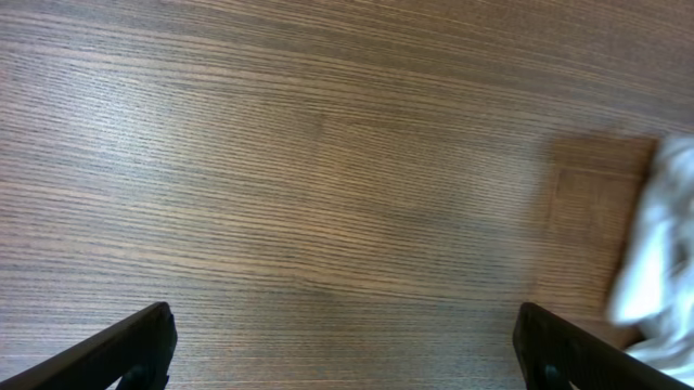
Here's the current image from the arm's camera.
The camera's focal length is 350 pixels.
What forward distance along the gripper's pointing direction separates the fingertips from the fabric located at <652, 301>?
12.8 cm
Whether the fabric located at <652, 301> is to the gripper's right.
Yes
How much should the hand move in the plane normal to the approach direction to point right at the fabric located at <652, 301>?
Right: 22.7 cm, then down: 11.3 cm
